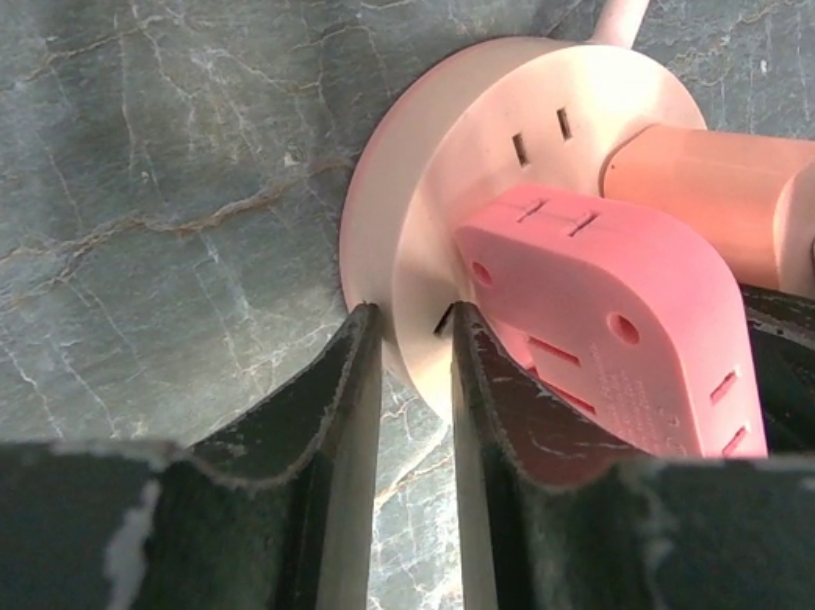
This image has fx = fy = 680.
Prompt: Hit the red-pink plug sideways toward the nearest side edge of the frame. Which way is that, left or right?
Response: Right.

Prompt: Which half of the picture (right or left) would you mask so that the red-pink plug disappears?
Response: Right.

